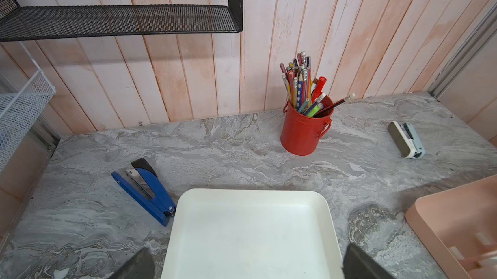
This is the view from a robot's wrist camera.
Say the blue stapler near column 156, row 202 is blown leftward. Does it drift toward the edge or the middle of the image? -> The edge
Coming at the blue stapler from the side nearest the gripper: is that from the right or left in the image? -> Right
